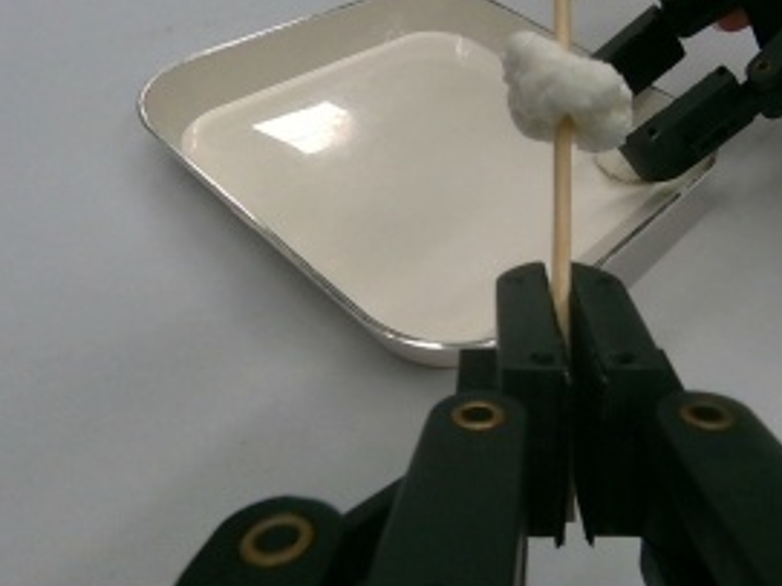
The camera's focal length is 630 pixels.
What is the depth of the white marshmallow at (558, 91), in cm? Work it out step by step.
Real size ≈ 2.2 cm
Edges: (507, 79), (630, 110)
Size in pixels = √((630 - 507)² + (110 - 79)²) = 127 px
Depth = focal length · real size / size in pixels = 630 · 2.2 / 127 = 10.9 cm
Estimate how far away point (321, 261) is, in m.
0.180
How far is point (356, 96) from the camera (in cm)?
23.5
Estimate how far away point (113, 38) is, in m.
0.243
